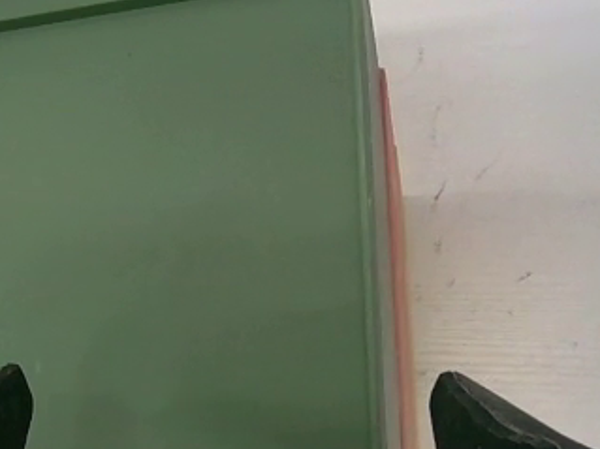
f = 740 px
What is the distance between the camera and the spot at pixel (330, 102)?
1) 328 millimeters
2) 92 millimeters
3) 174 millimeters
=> 3)
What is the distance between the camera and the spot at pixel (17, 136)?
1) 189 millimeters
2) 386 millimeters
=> 1)
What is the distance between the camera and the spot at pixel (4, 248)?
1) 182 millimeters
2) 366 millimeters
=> 1)
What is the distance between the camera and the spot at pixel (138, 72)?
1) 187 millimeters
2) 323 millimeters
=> 1)
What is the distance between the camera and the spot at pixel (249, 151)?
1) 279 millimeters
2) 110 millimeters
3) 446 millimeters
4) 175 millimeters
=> 4)
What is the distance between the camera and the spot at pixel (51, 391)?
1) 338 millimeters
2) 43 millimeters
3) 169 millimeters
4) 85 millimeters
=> 3)
